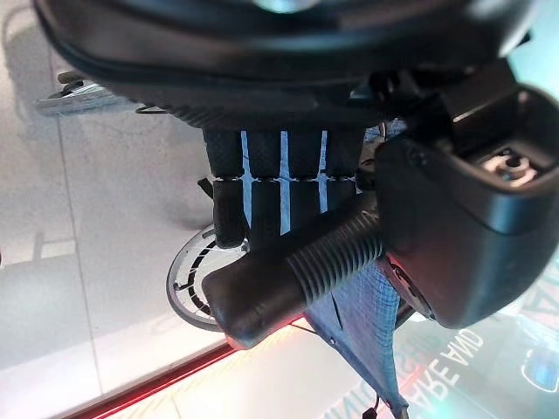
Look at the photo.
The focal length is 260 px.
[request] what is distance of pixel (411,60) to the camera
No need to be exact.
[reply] 5 cm, roughly.
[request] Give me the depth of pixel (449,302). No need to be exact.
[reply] 6 cm or so.
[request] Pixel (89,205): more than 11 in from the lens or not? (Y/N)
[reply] Y.
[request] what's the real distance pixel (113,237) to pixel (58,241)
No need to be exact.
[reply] Straight line: 11 cm.
